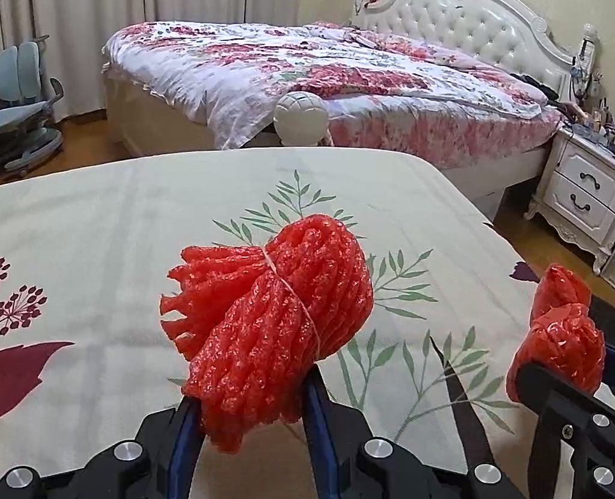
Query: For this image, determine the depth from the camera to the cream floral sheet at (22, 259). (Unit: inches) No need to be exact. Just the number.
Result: 8
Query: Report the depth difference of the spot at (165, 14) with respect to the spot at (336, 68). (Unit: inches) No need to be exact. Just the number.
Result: 57
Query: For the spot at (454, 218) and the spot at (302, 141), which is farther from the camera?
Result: spot at (302, 141)
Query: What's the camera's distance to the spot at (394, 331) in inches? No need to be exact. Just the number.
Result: 8
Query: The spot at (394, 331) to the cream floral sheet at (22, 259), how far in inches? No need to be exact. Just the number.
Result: 10
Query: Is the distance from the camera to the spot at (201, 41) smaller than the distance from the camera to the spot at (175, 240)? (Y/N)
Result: N.
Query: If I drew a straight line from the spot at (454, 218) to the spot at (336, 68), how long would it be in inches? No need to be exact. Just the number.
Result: 23
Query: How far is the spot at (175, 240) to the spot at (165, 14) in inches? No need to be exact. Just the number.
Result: 110
